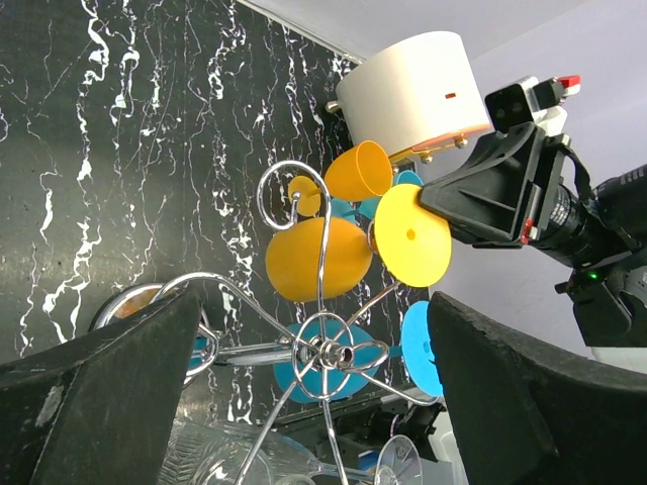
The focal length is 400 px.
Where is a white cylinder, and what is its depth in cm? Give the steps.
Position in the image: (409, 100)
Edge pixels: (346, 120), (473, 77)
Span in pixels = sqrt((473 - 346)^2 + (120 - 77)^2) = 134 px
Actual span: about 22.8 cm
Distance from the camera = focal length * actual span / span in pixels = 400 * 22.8 / 134 = 68.1 cm
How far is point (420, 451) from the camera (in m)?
0.61
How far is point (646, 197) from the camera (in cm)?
30.0
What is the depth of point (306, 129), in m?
0.74
